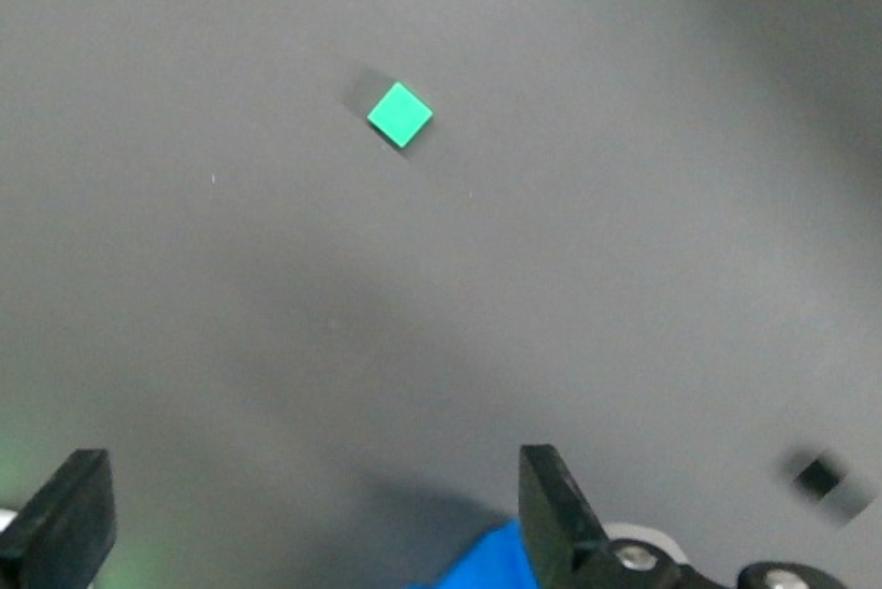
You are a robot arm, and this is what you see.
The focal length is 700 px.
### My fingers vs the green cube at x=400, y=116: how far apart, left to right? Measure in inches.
Right: 1.5 in

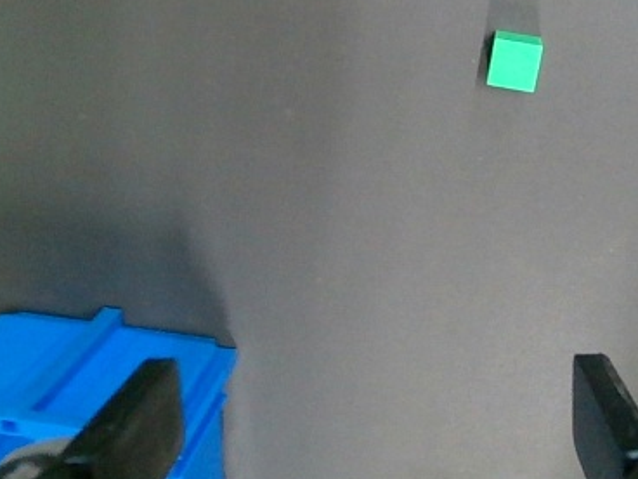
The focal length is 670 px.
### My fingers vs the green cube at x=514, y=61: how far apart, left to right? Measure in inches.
Right: 3.0 in

